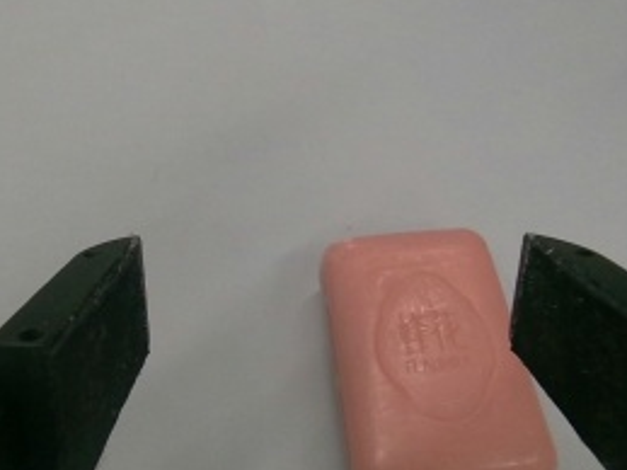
How far is the spot at (570,362) from where the picture was taken?
Close to 3.4 in.
Depth to the spot at (85,187), please.
Close to 8.0 in.
The spot at (558,386) or the spot at (308,23), which one's closer?
Looks like the spot at (558,386).
